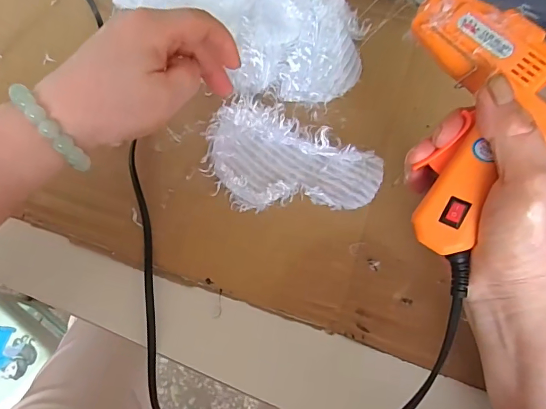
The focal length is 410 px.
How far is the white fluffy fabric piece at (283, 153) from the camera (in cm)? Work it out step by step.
Edge pixels: (207, 133), (375, 197)
Actual span ≈ 13.6 cm
Span in the image = sqrt((375 - 207)^2 + (197 - 133)^2) = 180 px
Distance = focal length * actual span / span in the image = 410 * 13.6 / 180 = 31.0 cm
